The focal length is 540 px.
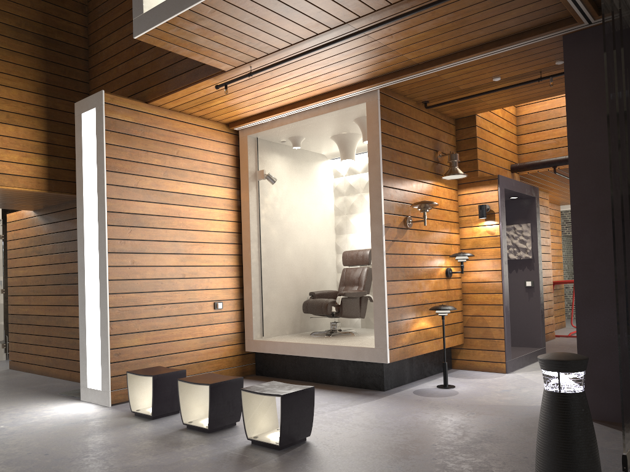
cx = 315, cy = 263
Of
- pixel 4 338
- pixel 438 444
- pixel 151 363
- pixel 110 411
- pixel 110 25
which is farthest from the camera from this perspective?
pixel 4 338

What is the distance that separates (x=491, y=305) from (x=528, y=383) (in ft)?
3.39

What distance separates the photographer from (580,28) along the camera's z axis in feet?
13.5

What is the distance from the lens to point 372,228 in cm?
540

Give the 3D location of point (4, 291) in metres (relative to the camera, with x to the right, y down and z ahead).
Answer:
(-5.52, 0.49, 9.68)

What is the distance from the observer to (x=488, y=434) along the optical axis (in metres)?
3.93

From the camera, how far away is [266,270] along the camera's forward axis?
6707 mm

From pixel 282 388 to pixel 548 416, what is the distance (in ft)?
5.81

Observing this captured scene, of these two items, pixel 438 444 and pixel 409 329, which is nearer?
pixel 438 444

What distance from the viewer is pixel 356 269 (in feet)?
23.0

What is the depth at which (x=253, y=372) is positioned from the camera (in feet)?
22.0

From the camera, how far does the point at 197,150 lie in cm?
620

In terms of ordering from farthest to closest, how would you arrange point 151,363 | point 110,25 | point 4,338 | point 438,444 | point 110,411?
1. point 4,338
2. point 110,25
3. point 151,363
4. point 110,411
5. point 438,444

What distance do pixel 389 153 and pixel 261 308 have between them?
7.95ft

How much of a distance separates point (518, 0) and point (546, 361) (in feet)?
8.20

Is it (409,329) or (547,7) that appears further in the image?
(409,329)

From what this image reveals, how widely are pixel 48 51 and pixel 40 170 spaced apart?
137 cm

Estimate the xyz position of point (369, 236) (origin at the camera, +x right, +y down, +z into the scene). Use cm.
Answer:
(74, -36, 743)

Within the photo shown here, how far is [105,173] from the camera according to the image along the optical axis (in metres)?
5.32

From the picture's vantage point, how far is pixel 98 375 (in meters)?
5.38

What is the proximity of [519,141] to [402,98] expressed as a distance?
8.79 feet

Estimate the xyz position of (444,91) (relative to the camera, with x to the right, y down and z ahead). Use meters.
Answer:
(1.34, -1.78, 5.65)

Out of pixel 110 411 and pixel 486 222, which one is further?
pixel 486 222
